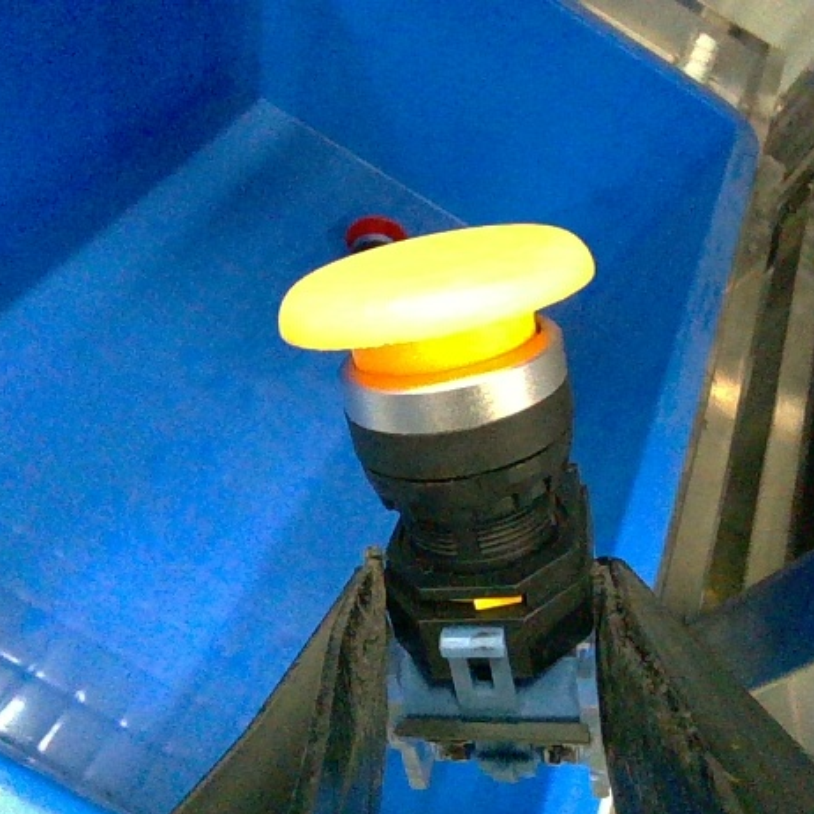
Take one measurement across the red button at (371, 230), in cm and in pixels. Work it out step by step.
True size ≈ 3.9 cm
Endpoints: (343, 238), (400, 223)
Apparent size = √((400 − 343)² + (238 − 223)²) = 59 px
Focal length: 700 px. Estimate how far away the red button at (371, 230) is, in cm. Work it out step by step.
Distance = focal length × true size / apparent size = 700 × 3.9 / 59 = 46.3 cm
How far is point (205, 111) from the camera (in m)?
0.479
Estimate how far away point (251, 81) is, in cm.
50.1
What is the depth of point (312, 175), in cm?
50.1
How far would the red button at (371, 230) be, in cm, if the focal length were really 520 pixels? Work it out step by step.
Distance = focal length × true size / apparent size = 520 × 3.9 / 59 = 34.4 cm
